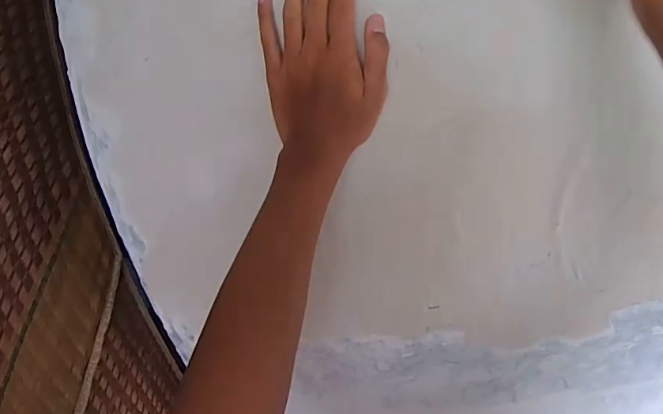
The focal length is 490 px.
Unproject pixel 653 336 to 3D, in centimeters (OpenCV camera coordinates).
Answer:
(36.8, 17.1, 47.3)

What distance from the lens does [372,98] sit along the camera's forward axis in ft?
1.207

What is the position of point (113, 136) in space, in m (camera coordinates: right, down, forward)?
(-0.232, -0.061, 0.468)

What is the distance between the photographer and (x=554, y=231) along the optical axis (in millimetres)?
424

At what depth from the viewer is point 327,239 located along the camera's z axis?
0.476m

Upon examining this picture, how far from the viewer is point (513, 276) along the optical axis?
0.456m

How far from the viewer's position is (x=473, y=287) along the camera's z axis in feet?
1.548

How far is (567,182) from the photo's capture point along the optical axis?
398mm

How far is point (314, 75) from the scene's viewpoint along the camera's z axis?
1.191 ft

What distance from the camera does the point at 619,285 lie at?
0.443 m

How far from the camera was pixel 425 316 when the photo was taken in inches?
19.76
